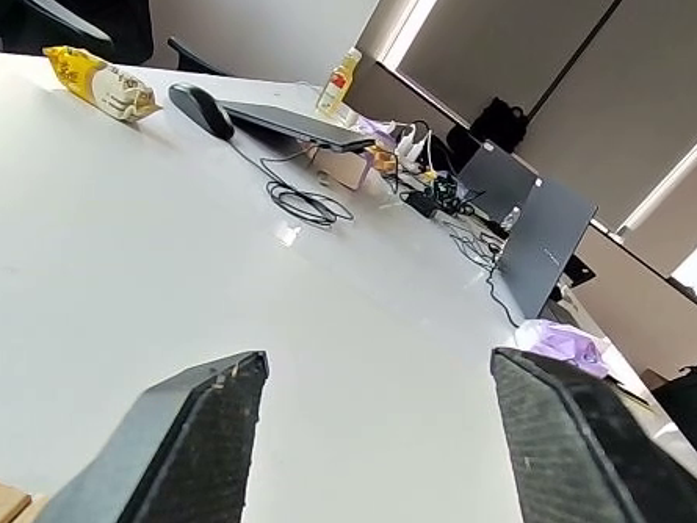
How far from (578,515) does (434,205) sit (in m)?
1.14

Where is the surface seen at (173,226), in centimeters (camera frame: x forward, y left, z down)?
(42.3, 15.0, -2.8)

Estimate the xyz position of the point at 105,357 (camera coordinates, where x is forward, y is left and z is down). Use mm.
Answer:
(258, 131, 53)

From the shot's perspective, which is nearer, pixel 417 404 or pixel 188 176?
pixel 417 404

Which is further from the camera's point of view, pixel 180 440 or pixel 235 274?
pixel 235 274

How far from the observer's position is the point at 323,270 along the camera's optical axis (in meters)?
0.53

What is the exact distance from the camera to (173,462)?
0.06m

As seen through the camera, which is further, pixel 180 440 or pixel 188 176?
pixel 188 176

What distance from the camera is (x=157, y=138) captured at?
0.57 m

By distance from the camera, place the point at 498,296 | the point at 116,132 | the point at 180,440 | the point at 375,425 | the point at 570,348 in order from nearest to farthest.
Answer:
the point at 180,440
the point at 375,425
the point at 116,132
the point at 570,348
the point at 498,296

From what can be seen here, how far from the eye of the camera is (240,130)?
0.81m

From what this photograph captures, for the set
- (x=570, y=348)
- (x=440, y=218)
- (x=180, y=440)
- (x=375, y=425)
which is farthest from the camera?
(x=440, y=218)

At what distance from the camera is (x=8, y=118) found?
1.364ft

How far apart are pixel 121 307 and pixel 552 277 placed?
0.74m

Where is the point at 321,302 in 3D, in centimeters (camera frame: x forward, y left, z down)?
(46.0, 2.6, 4.1)

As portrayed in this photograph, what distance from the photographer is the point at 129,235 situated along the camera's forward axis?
1.220 ft

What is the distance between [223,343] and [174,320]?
0.114 feet

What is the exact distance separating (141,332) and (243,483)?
0.754 ft

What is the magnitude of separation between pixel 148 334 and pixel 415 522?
20.3cm

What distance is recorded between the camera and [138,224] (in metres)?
0.39

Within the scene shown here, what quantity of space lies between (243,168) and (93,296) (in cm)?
39.5

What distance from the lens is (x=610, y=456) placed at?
0.189 ft

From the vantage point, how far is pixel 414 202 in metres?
1.15
